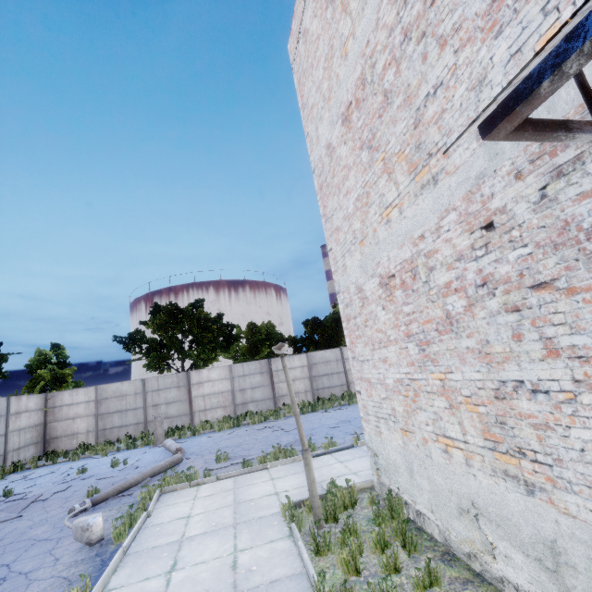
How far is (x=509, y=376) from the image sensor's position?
3018mm

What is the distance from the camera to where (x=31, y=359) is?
19891mm

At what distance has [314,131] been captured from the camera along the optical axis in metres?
7.72

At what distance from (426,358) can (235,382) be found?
1907cm

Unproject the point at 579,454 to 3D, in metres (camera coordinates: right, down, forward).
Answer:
(2.36, 1.32, 2.46)

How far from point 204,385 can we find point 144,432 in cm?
450

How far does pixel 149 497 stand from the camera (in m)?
7.86

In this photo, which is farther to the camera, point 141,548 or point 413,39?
point 141,548

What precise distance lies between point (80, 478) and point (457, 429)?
44.9 ft

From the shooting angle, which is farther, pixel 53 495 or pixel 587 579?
pixel 53 495

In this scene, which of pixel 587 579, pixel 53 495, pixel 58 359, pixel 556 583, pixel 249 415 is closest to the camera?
pixel 587 579

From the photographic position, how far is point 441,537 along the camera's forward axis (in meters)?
4.36

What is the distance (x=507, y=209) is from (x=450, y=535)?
14.4 feet

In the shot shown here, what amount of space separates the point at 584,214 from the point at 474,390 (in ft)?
6.99

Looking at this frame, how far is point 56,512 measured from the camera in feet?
27.0

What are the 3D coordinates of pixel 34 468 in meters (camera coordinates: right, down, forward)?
(-13.07, 8.63, 14.80)

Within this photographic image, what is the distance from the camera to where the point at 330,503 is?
555cm

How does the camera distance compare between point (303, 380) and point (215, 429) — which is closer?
point (215, 429)

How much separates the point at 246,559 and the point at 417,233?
18.8ft

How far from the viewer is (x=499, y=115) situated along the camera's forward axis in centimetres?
127

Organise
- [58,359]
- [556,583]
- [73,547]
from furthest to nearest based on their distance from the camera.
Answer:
[58,359] → [73,547] → [556,583]

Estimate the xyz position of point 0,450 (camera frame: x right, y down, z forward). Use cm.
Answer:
(-1489, 781, 1491)

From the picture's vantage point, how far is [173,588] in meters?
4.35
